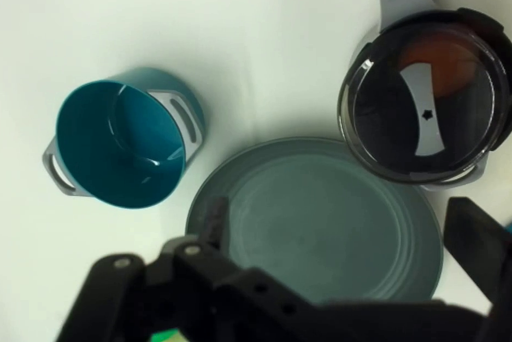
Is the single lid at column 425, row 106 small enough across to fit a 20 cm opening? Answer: Yes.
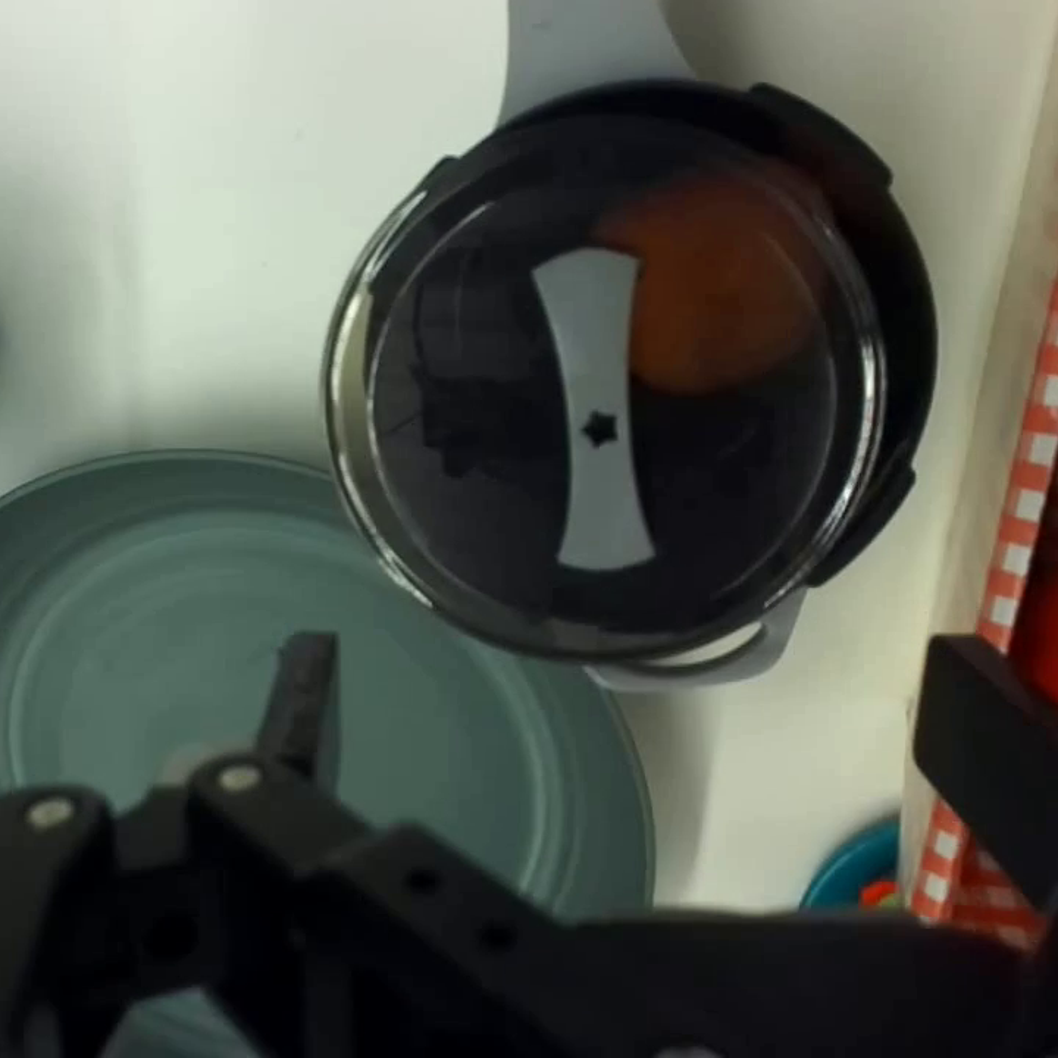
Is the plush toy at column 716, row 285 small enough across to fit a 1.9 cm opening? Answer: No.
